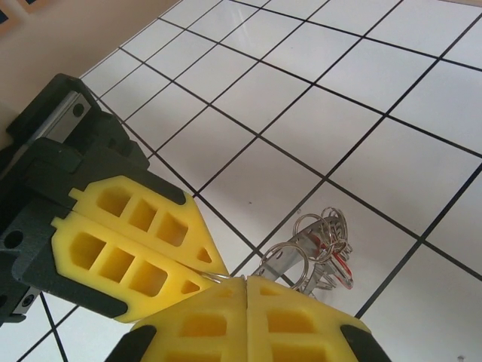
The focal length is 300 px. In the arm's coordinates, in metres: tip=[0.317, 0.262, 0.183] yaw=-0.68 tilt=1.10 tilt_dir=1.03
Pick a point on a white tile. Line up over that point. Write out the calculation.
White tile: at (405, 173)
Going straight down, the gripper lands at: (304, 352)
Error right in the image ≈ 0.113 m
Error up in the image ≈ 0.142 m
Image right, in the arm's axes = (cos(yaw), sin(yaw)) = (cos(-0.68), sin(-0.68)) = (0.778, -0.629)
Image up, in the arm's axes = (-sin(yaw), cos(yaw)) = (0.629, 0.778)
Move = error right × image right + error up × image up = 0.113 × (0.778, -0.629) + 0.142 × (0.629, 0.778) = (0.177, 0.039) m
Goal = tip + move = (0.317, 0.262) + (0.177, 0.039) = (0.494, 0.301) m
Distance to move = √(0.177² + 0.039²) = 0.181 m
Lined up to begin with (within 0.02 m)? 0.181 ≥ 0.02, so no
